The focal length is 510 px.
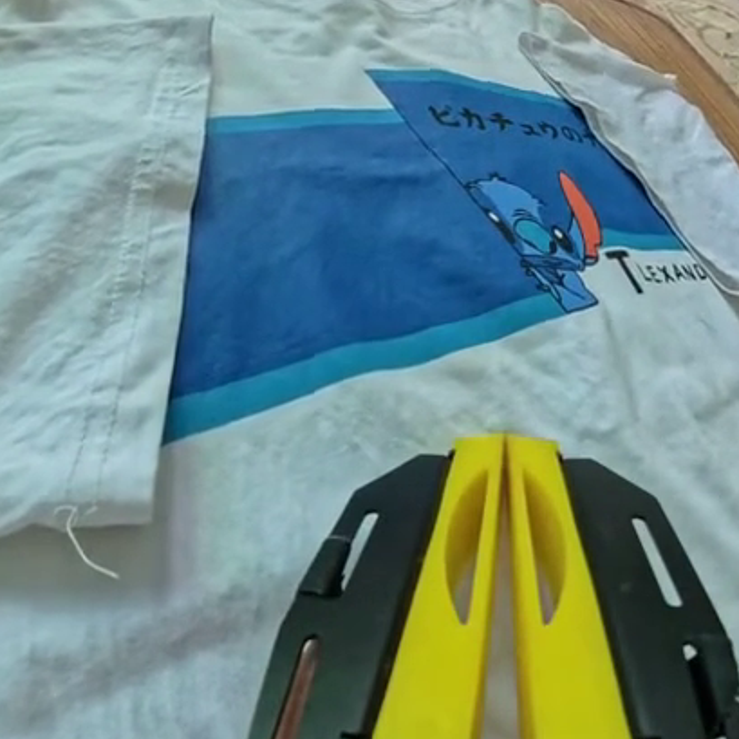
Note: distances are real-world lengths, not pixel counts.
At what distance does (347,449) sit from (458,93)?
25.2cm

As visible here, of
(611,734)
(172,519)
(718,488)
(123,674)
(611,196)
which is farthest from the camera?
(611,196)

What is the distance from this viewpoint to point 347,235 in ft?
0.731

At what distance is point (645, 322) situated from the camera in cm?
24.7

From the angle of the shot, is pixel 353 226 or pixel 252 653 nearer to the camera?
pixel 252 653

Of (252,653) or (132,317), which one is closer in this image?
(252,653)

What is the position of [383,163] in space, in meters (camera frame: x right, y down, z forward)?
(0.004, -0.104, 0.252)

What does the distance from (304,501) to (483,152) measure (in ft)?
0.729

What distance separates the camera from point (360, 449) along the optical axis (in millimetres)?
177

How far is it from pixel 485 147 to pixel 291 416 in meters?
0.203

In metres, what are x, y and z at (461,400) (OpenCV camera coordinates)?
(0.035, 0.012, 0.196)

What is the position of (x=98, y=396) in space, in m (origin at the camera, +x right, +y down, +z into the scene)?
(-0.084, 0.006, 0.149)

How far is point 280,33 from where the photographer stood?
11.39 inches

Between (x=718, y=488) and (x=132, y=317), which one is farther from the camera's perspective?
(x=718, y=488)

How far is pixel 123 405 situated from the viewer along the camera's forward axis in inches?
5.90

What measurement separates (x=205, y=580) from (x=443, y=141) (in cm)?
24.7

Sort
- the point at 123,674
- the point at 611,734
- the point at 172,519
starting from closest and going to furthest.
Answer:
the point at 611,734
the point at 123,674
the point at 172,519

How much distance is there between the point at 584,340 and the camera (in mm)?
227

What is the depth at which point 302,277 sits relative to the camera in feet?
0.677

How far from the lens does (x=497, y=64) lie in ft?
1.138

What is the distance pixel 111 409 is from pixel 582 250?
239 millimetres

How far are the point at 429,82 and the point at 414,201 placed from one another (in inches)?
4.69

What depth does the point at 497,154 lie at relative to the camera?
0.934ft
